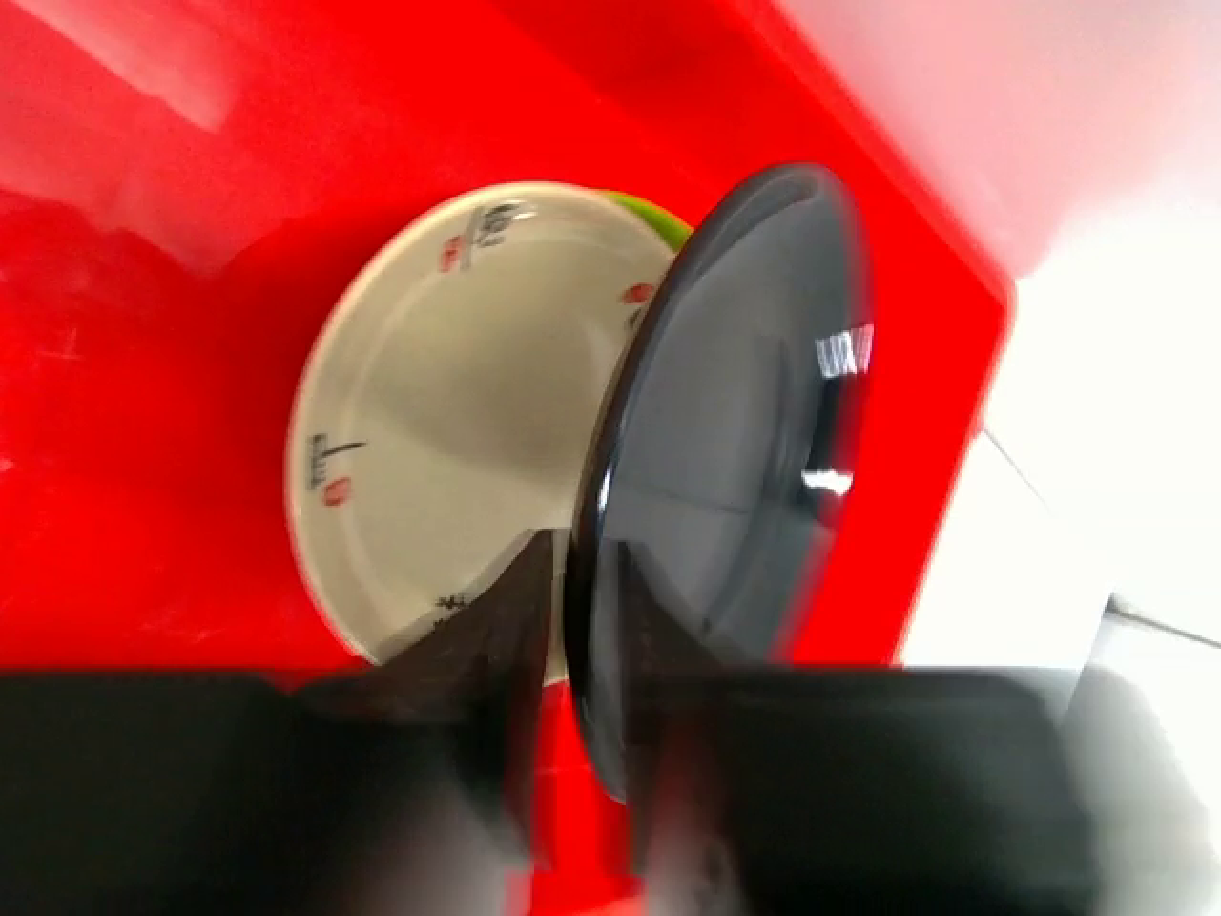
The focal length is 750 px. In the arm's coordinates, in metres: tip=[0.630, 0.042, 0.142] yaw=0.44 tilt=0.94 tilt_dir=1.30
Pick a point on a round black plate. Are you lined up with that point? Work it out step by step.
Round black plate: pixel (735, 439)
Where the gripper would land if lowered vertically: (350, 455)
Offset right in the picture ≈ 0.063 m
Offset up in the picture ≈ 0.012 m
Picture right, in the arm's axes = (cos(yaw), sin(yaw)) = (cos(0.44), sin(0.44)) = (0.905, 0.426)
Picture up, in the arm's axes = (-sin(yaw), cos(yaw)) = (-0.426, 0.905)
Move = offset right · picture right + offset up · picture up = 0.063 · (0.905, 0.426) + 0.012 · (-0.426, 0.905) = (0.052, 0.038) m
Target = tip + move = (0.630, 0.042) + (0.052, 0.038) = (0.682, 0.080) m
Distance to move = √(0.052² + 0.038²) = 0.064 m
Lined up (within 0.02 m)? 0.064 ≥ 0.02, so no
